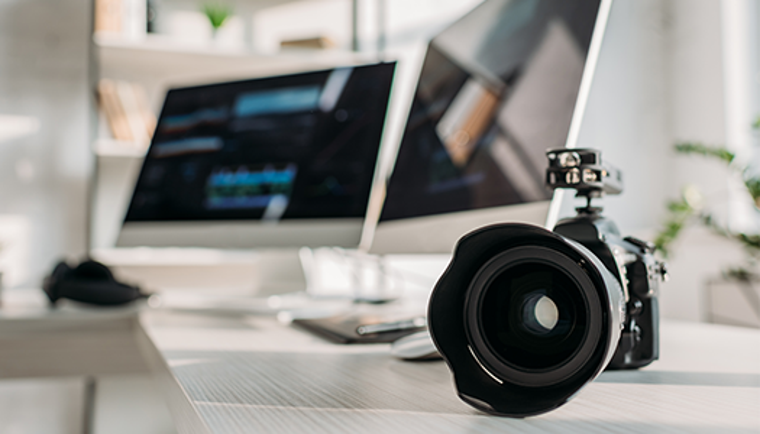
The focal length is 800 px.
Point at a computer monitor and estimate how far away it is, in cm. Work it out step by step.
Location: (262, 161)
Edges: (126, 213), (384, 117)
Size in pixels = sqrt((384 - 126)^2 + (213 - 117)^2) = 275 px
Physical size: about 53.8 cm
Depth = focal length * physical size / size in pixels = 800 * 53.8 / 275 = 156.5 cm
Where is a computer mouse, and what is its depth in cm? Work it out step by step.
Location: (416, 347)
Edges: (391, 347), (437, 350)
Size in pixels = sqrt((437 - 391)^2 + (350 - 347)^2) = 46 px
Physical size: about 4.6 cm
Depth = focal length * physical size / size in pixels = 800 * 4.6 / 46 = 80.0 cm
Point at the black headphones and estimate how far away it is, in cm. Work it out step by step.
Location: (89, 285)
Edges: (45, 278), (146, 294)
Size in pixels = sqrt((146 - 45)^2 + (294 - 278)^2) = 102 px
Physical size: about 18.6 cm
Depth = focal length * physical size / size in pixels = 800 * 18.6 / 102 = 145.9 cm
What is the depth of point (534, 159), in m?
0.967
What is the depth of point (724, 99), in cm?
224.3
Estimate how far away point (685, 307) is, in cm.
220.3
